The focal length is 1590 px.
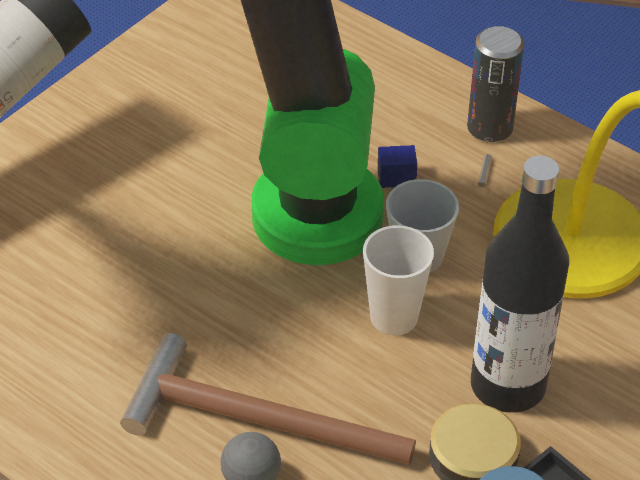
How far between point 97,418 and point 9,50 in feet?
1.287

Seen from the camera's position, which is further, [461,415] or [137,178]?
[137,178]

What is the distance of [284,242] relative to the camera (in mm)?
1672

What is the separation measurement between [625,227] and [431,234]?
0.229 metres

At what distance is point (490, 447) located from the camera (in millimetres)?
1490

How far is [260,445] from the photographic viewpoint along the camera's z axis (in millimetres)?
1465

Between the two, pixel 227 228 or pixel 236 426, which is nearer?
pixel 236 426

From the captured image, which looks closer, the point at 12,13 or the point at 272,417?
the point at 272,417

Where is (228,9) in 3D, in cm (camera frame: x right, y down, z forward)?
(-11.4, -28.6, 197.5)

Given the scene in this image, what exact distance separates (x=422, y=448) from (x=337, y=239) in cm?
25.6

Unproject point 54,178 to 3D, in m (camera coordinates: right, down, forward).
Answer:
(-0.296, -0.069, 1.774)

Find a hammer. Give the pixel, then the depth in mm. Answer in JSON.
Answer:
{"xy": [249, 409], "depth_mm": 1532}

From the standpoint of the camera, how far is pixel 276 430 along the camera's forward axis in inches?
60.79

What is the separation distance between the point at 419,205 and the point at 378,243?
11.0 cm

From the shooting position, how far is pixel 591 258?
1.674 meters

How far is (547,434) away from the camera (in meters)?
1.543

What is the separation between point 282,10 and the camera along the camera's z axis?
4.832 feet

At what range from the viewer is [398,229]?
1.590 m
